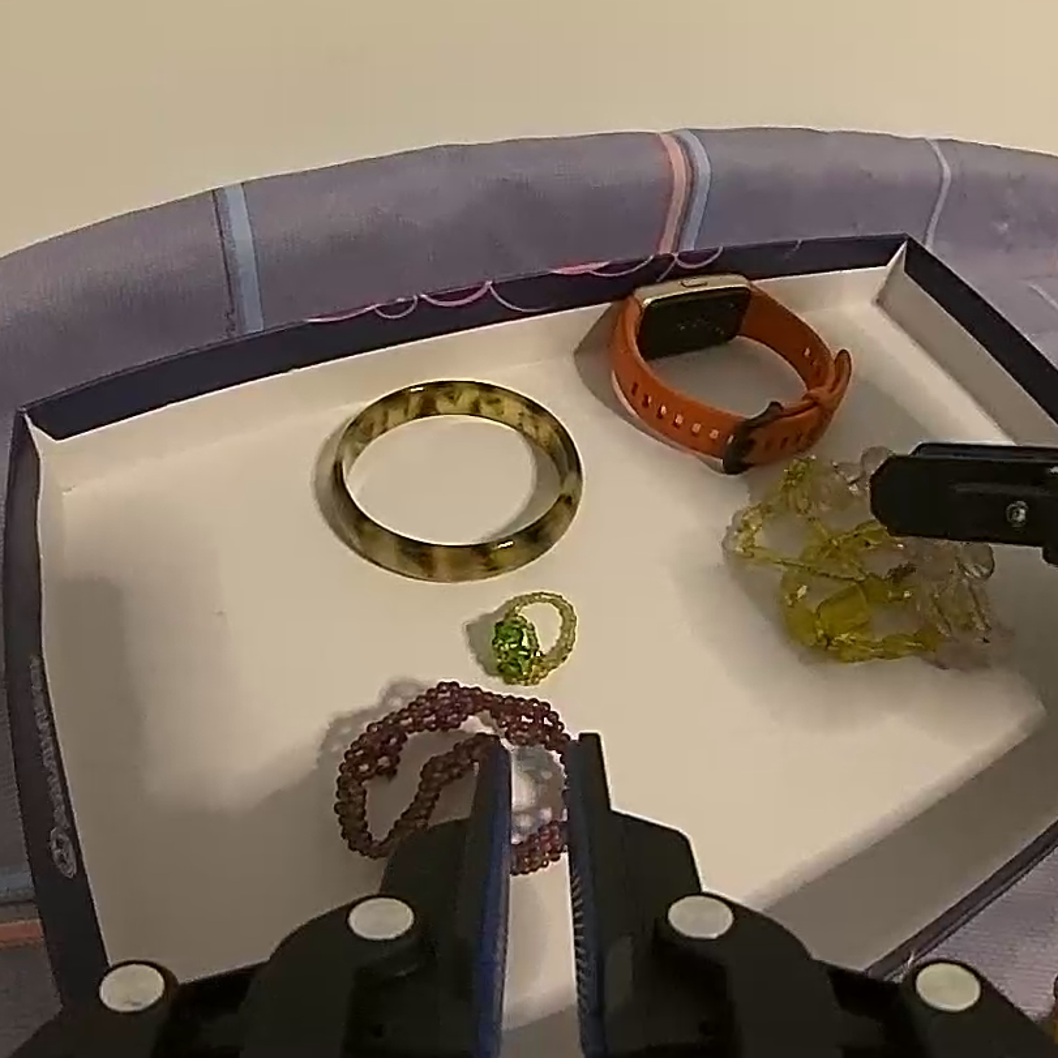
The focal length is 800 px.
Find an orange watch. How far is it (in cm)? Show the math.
Location: (680, 316)
Endpoints: (625, 302), (818, 438)
Span in the image = √((818 - 625)² + (438 - 302)²) = 236 px
Physical span ≈ 6.8 cm
Depth = focal length · physical span / span in the image = 800 · 6.8 / 236 = 23.1 cm
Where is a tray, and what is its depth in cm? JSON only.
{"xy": [202, 646], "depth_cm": 16.6}
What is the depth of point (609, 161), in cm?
27.0
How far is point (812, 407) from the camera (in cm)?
21.0
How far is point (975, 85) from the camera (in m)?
0.329
